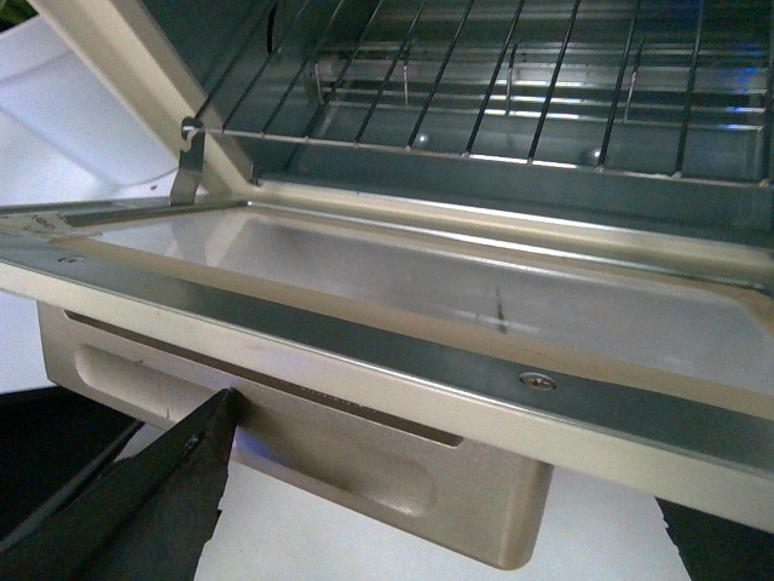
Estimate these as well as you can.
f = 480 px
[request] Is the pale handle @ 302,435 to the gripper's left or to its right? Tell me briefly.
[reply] My answer: left.
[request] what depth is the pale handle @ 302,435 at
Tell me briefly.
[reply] Somewhere near 3.8in.
